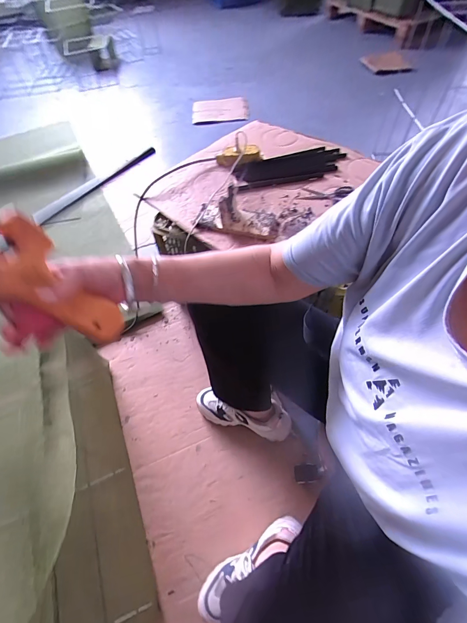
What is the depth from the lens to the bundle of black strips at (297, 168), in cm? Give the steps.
Edges: (236, 178), (346, 155)
Actual size parallel to the image plane ≈ 33.4 cm
Size in the image = sqrt((346 - 236)^2 + (178 - 155)^2) = 112 px
Focal length ≈ 310 px
Depth = focal length * actual size / size in the image = 310 * 33.4 / 112 = 92.4 cm
